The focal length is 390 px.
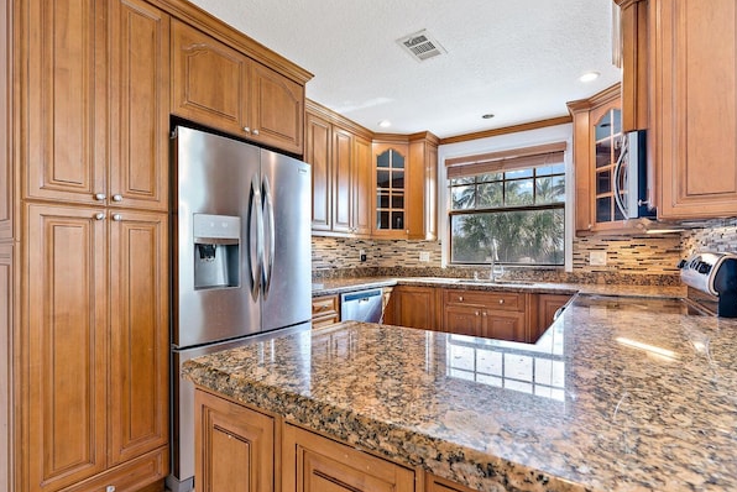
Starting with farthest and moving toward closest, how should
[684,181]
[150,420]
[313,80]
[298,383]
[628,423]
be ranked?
[313,80] > [150,420] > [684,181] > [298,383] > [628,423]

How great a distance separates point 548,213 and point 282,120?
9.10 feet

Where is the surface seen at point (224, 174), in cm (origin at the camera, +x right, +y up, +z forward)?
(-76, 37, 203)

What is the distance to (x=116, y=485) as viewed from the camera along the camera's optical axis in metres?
1.68

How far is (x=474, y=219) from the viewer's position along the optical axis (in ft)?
14.0

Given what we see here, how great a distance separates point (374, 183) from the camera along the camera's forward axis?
4.04m

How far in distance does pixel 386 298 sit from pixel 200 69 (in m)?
2.40

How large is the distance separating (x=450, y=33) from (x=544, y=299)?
6.89 feet

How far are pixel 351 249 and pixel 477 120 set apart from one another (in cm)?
186

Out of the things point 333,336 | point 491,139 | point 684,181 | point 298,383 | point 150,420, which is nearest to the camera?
point 298,383

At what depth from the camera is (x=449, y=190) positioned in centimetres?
440

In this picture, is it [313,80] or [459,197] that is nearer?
[313,80]

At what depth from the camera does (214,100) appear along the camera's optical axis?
82.7 inches

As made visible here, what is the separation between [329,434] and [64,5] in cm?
196

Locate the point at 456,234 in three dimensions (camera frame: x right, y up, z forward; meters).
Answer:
(1.00, 0.13, 4.36)

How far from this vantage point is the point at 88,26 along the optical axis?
1.63 m

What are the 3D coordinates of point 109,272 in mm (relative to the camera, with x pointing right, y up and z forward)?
(-1125, -116, 1665)

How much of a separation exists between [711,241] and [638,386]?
82.6 inches

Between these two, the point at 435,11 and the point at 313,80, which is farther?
the point at 313,80

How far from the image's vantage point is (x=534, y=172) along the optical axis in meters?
3.95

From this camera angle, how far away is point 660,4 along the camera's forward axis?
141 centimetres

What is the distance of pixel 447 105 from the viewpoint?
3.31 m
